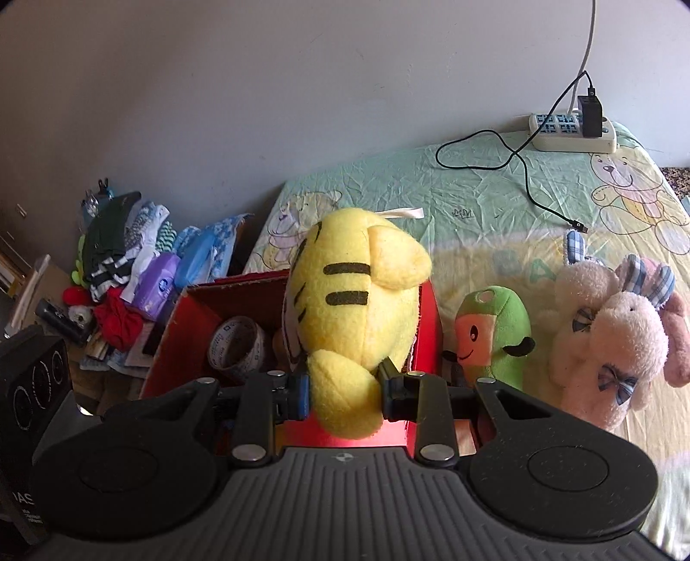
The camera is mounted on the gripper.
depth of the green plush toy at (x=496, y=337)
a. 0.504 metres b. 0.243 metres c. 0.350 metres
b.
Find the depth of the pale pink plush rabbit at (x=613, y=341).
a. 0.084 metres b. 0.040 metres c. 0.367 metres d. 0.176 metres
d.
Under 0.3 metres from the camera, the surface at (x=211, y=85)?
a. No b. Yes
a.
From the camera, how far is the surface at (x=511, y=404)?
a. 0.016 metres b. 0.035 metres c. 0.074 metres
c.
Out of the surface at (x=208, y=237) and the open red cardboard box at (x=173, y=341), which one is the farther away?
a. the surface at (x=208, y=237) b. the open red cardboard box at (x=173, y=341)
a.
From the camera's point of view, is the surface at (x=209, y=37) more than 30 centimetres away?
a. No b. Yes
b.
